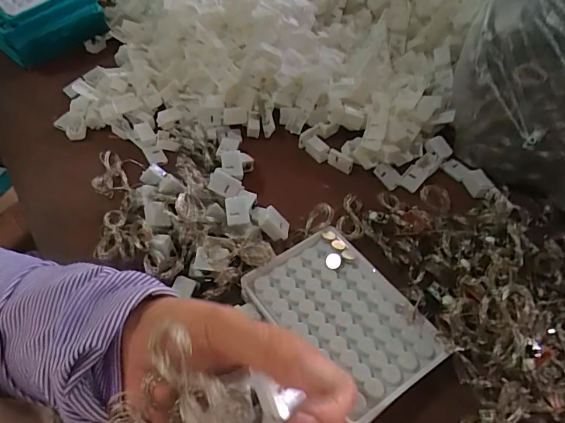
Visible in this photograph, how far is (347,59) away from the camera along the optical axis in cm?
49.8

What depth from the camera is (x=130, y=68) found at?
0.497 m

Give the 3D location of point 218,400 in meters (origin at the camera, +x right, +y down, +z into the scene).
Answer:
(-0.027, 0.080, 0.176)

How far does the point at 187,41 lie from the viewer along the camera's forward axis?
0.530 metres

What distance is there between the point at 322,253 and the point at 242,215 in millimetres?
74

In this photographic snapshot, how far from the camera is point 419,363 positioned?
30.3 cm

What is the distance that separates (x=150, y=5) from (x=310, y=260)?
47.7cm

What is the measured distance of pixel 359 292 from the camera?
331 millimetres

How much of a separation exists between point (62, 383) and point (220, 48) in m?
0.390

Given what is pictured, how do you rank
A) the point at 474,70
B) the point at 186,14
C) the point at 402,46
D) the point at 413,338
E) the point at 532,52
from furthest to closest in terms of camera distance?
the point at 402,46 > the point at 186,14 > the point at 474,70 > the point at 532,52 > the point at 413,338

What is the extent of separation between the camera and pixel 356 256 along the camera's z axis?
35.0 cm

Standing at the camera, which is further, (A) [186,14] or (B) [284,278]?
(A) [186,14]

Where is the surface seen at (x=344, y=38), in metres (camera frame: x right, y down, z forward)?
(0.073, -0.211, 0.524)

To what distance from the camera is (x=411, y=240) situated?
0.361 m

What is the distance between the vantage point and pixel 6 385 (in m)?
0.227

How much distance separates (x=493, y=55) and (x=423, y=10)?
0.646ft

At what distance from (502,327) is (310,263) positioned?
137 millimetres

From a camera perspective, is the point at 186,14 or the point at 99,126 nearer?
the point at 99,126

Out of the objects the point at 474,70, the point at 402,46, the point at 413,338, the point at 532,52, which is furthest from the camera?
the point at 402,46

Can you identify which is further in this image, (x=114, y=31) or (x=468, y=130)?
(x=114, y=31)

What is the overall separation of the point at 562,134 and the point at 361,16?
31.6cm

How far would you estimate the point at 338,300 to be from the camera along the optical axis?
327 mm

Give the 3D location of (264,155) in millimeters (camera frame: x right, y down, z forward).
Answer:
(-21, -61, 453)
